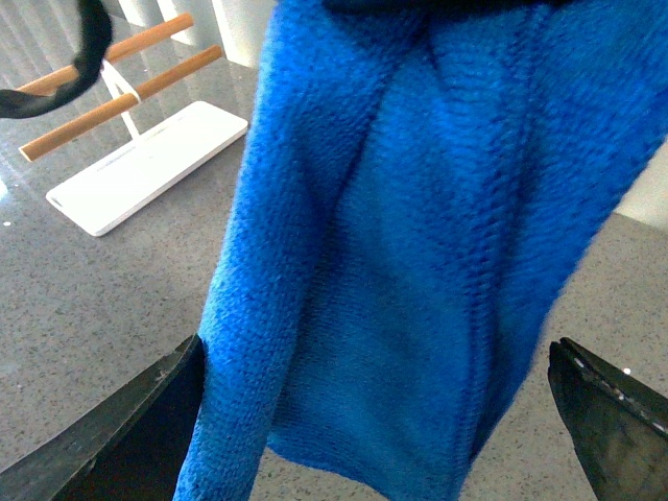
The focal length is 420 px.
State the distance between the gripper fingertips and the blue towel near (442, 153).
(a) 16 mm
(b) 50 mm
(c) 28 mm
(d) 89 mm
b
